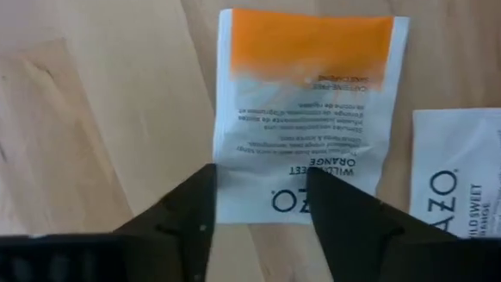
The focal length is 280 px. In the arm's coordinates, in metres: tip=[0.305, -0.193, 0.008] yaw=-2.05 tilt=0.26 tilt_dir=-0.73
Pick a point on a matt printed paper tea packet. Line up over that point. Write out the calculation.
Matt printed paper tea packet: pixel (306, 114)
Spot straight below the gripper: (264, 178)
Gap right in the image ~ 0.014 m
Gap up in the image ~ 0.025 m
Image right, in the arm's axes = (cos(yaw), sin(yaw)) = (cos(-2.05), sin(-2.05)) = (-0.461, -0.887)
Image up, in the arm's axes = (-sin(yaw), cos(yaw)) = (0.887, -0.461)
Move = gap right * image right + gap up * image up = 0.014 * (-0.461, -0.887) + 0.025 * (0.887, -0.461) = (0.016, -0.024) m
Target = tip + move = (0.305, -0.193) + (0.016, -0.024) = (0.321, -0.217) m
Distance to move = sqrt(0.016**2 + (-0.024)**2) = 0.029 m
Already lined up (within 0.02 m)? 0.029 >= 0.02, so no
